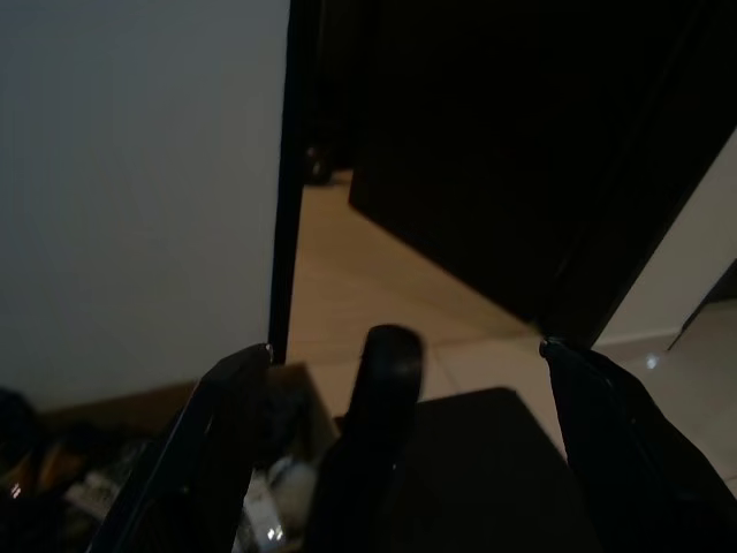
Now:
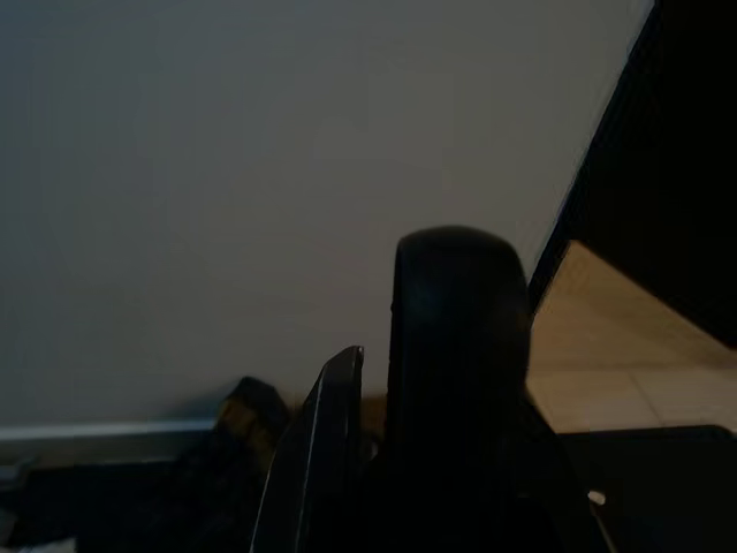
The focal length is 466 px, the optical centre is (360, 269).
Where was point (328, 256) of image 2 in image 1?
[28, 244]
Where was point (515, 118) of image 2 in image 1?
[174, 101]
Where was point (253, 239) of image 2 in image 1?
out of view
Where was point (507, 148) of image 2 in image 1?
[178, 129]
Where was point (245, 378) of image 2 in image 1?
out of view
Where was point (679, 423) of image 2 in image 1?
[473, 389]
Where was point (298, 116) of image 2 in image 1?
out of view
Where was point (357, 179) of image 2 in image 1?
[30, 163]
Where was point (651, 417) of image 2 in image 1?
[448, 388]
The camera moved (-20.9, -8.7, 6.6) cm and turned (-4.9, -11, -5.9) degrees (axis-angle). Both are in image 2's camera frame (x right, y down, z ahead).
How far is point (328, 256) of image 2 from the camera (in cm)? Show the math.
Match in image 1: (28, 244)
Lens distortion: small
Without the rotation = (28, 244) rotated by (4.9, 11, 5.9) degrees = (151, 182)
Disparity in x = 151 - 328 = -177 px
Pixels from centre = 151 - 360 = -209 px
Depth = (focal length · move right - pixels from centre · move ahead) / disparity = (466 · (-20.9) - (-209) · 6.6) / (-177) = (-9739.4 - (-1379.4)) / (-177) = -8360 / (-177) = 47.2 cm
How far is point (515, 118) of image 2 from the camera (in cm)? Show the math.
Match in image 1: (174, 101)
Lens distortion: small
Without the rotation = (174, 101) rotated by (4.9, 11, 5.9) degrees = (286, 51)
Disparity in x = 286 - 515 = -229 px
Pixels from centre = 286 - 360 = -74 px
Depth = (focal length · move right - pixels from centre · move ahead) / disparity = (466 · (-20.9) - (-74) · 6.6) / (-229) = (-9739.4 - (-488.4)) / (-229) = -9251 / (-229) = 40.4 cm
